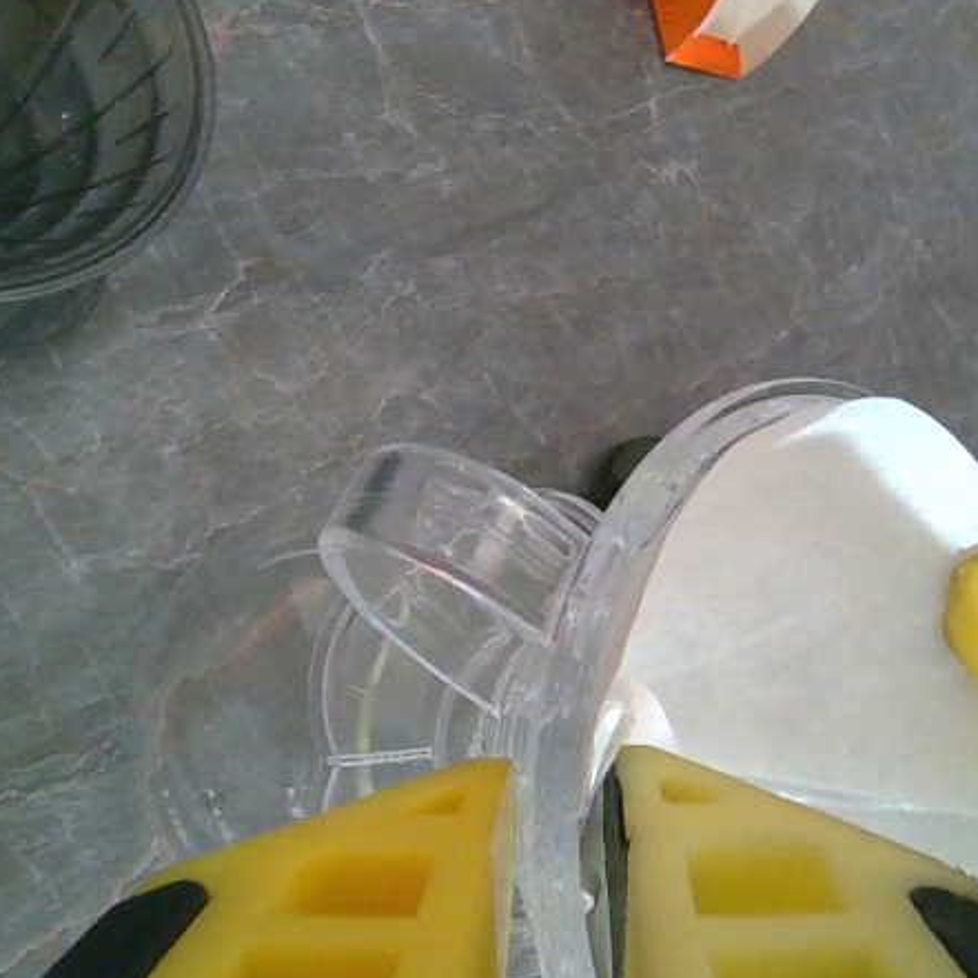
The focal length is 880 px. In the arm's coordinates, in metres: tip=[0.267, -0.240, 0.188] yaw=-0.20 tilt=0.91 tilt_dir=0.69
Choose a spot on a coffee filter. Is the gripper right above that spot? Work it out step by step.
Coffee filter: at (826, 582)
Spot straight below the gripper: (559, 795)
Error right in the image ≈ 0.061 m
Error up in the image ≈ 0.027 m
Image right, in the arm's axes = (cos(yaw), sin(yaw)) = (cos(-0.20), sin(-0.20)) = (0.980, -0.199)
Image up, in the arm's axes = (-sin(yaw), cos(yaw)) = (0.199, 0.980)
Move = error right × image right + error up × image up = 0.061 × (0.980, -0.199) + 0.027 × (0.199, 0.980) = (0.065, 0.014) m
New position = tip + move = (0.267, -0.240) + (0.065, 0.014) = (0.332, -0.226) m
Length of the move = √(0.065² + 0.014²) = 0.066 m
Lined up (within 0.02 m)? 0.066 ≥ 0.02, so no
